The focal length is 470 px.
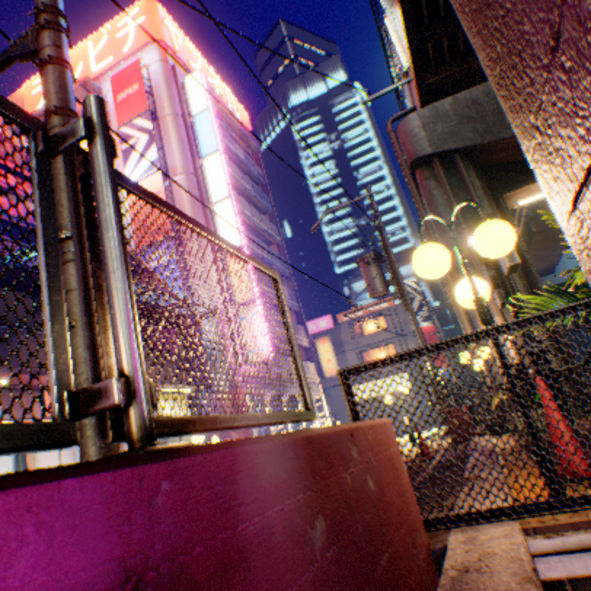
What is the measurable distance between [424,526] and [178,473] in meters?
2.86

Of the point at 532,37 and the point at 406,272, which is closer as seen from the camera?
the point at 532,37

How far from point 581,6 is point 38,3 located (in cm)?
342

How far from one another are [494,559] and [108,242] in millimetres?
2349

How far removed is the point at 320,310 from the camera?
262 feet

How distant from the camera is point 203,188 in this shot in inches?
1123

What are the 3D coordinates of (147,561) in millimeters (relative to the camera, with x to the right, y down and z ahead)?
(-247, 440, 744)

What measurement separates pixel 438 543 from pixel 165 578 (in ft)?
8.89

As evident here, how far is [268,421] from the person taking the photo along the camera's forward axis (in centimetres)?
261

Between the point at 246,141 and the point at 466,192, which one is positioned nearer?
the point at 466,192

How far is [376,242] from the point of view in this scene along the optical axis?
79.0 m

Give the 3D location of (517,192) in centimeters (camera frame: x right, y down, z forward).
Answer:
(631, -297, 1445)

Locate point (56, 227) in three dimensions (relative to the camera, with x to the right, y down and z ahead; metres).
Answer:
(-0.82, -0.23, 1.51)

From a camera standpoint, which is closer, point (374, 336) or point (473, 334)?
point (473, 334)

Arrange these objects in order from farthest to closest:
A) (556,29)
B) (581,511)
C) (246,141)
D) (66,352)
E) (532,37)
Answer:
1. (246,141)
2. (581,511)
3. (532,37)
4. (556,29)
5. (66,352)

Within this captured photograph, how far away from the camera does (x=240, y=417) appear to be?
2313mm

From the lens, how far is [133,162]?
28.5 meters

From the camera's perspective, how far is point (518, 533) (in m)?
2.79

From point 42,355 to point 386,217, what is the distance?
236 feet

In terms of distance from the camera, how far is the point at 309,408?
3388mm

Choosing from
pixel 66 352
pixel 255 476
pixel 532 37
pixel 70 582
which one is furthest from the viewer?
pixel 532 37

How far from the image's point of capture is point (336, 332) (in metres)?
49.1

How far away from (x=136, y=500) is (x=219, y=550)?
271 mm
